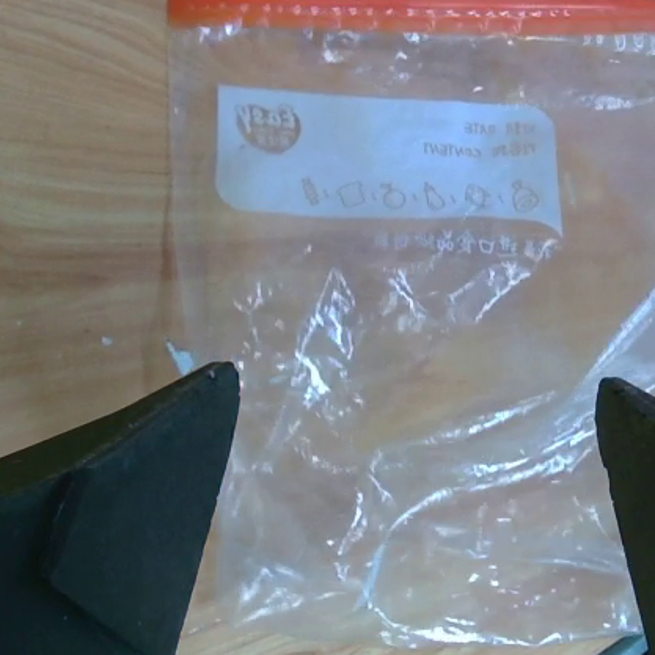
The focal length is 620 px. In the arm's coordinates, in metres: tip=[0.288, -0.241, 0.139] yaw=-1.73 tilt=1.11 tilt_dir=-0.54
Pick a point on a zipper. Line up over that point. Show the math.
Zipper: pixel (192, 10)
Going straight down, the gripper lands at: (233, 378)
Gap right in the picture ~ -0.028 m
Gap up in the picture ~ 0.148 m
Picture right, in the arm's axes = (cos(yaw), sin(yaw)) = (cos(-1.73), sin(-1.73)) = (-0.159, -0.987)
Picture up, in the arm's axes = (-sin(yaw), cos(yaw)) = (0.987, -0.159)
Move = gap right * picture right + gap up * picture up = -0.028 * (-0.159, -0.987) + 0.148 * (0.987, -0.159) = (0.151, 0.004) m
New position = tip + move = (0.288, -0.241) + (0.151, 0.004) = (0.439, -0.237) m
Length of the move = sqrt(0.151**2 + 0.004**2) = 0.151 m
Lined up to begin with (within 0.02 m)? 0.151 >= 0.02, so no
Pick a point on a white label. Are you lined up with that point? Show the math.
White label: pixel (300, 154)
Going straight down, the gripper lands at: (233, 378)
Gap right in the picture ~ 0.022 m
Gap up in the picture ~ 0.098 m
Picture right, in the arm's axes = (cos(yaw), sin(yaw)) = (cos(-1.73), sin(-1.73)) = (-0.159, -0.987)
Picture up, in the arm's axes = (-sin(yaw), cos(yaw)) = (0.987, -0.159)
Move = gap right * picture right + gap up * picture up = 0.022 * (-0.159, -0.987) + 0.098 * (0.987, -0.159) = (0.093, -0.037) m
New position = tip + move = (0.288, -0.241) + (0.093, -0.037) = (0.381, -0.278) m
Length of the move = sqrt(0.093**2 + (-0.037)**2) = 0.100 m
Lined up (within 0.02 m)? 0.100 >= 0.02, so no
